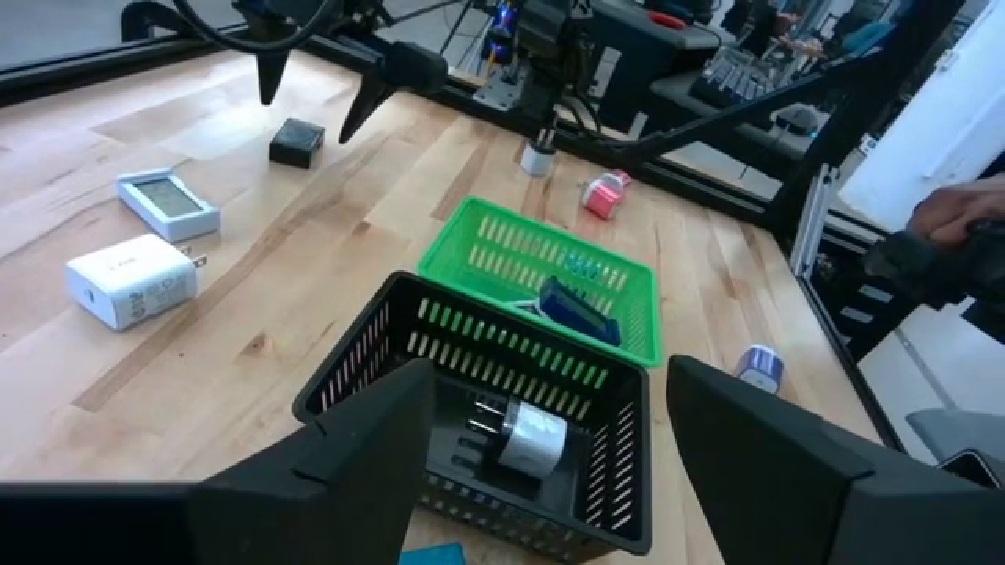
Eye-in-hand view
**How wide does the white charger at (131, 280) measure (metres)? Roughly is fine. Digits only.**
0.04

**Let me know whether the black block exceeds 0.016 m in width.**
Yes

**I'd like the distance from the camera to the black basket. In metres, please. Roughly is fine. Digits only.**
0.29

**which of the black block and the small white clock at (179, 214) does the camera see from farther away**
black block

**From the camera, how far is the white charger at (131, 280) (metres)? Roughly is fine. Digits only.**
0.25

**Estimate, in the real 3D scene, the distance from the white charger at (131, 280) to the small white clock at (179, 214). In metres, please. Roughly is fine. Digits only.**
0.09

